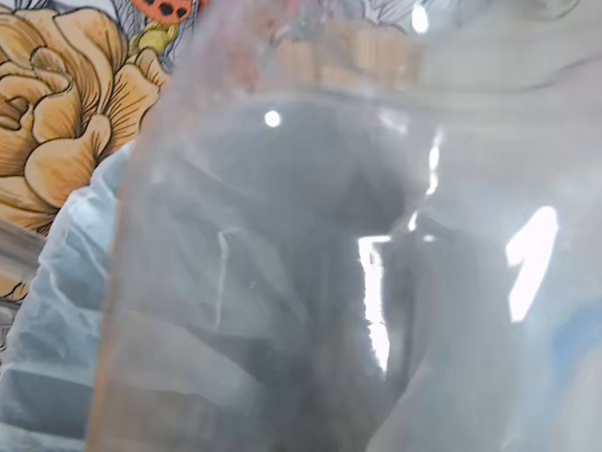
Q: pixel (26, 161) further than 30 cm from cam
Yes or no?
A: Yes.
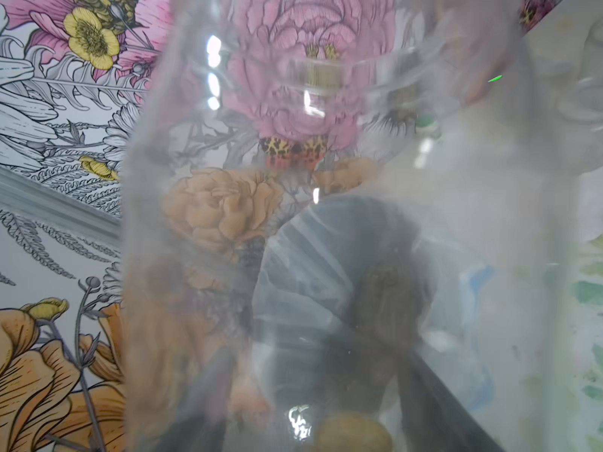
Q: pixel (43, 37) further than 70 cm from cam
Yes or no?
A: No.
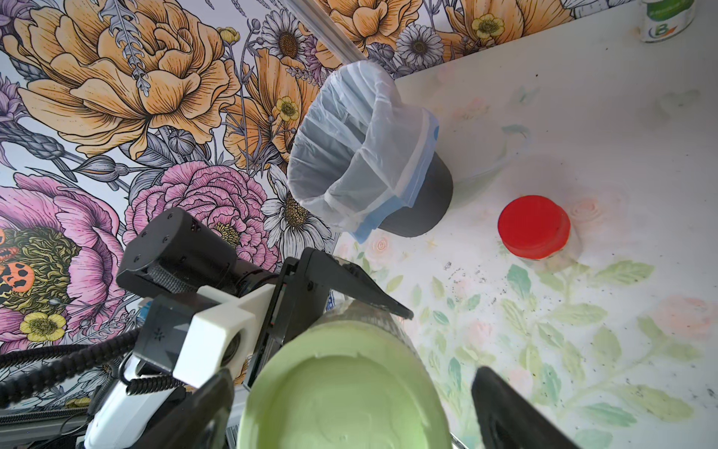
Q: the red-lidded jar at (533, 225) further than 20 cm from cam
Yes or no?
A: Yes.
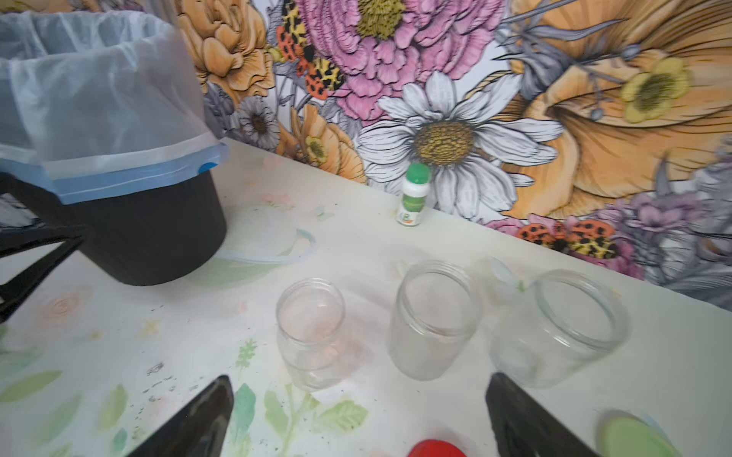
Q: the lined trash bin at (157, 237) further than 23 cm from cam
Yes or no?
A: Yes.
